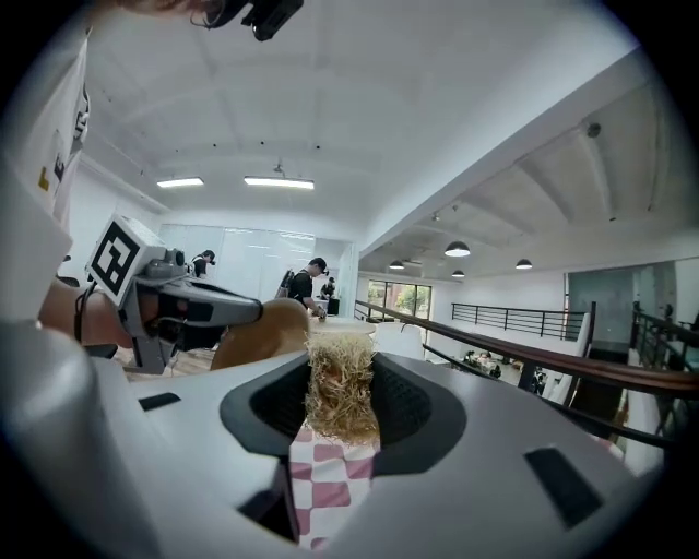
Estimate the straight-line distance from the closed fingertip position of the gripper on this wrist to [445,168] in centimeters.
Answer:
166.8

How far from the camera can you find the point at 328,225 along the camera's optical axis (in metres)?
3.675

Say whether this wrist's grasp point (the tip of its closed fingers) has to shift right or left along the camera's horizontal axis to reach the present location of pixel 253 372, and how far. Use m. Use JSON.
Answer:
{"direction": "left", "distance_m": 0.033}

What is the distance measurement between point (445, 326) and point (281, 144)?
11.851 ft

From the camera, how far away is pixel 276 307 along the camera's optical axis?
0.595 ft

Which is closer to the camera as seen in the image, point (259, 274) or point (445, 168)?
point (445, 168)

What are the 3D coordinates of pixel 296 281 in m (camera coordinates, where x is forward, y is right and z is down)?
(1.925, -0.598, 0.086)

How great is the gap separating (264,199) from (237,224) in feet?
2.844

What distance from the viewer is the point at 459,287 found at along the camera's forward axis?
651.1 cm

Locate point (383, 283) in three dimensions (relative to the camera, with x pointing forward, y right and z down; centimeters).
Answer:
(613.4, 140.9, 35.5)

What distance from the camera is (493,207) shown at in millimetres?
3180

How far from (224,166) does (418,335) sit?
4461 mm

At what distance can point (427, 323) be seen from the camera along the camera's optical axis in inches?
54.38

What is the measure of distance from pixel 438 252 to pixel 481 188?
3.499m

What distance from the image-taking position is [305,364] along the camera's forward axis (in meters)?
0.083

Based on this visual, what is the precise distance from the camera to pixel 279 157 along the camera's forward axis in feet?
8.870

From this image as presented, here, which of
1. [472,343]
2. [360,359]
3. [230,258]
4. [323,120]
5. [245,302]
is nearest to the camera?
[360,359]

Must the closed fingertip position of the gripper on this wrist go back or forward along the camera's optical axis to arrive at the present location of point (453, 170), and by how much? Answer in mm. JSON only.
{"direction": "forward", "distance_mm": 958}

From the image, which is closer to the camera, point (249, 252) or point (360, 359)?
point (360, 359)

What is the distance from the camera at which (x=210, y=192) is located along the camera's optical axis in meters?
3.193

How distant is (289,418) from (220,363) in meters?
0.133

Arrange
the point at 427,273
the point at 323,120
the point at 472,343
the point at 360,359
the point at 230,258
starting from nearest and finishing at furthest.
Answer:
1. the point at 360,359
2. the point at 472,343
3. the point at 323,120
4. the point at 230,258
5. the point at 427,273

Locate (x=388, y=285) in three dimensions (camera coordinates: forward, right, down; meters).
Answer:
(6.186, 1.592, 0.442)

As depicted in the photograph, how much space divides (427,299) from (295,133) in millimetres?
6995

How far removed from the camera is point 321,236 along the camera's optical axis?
3657 mm

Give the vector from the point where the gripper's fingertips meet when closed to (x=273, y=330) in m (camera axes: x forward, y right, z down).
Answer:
(0.075, -0.080, 0.014)
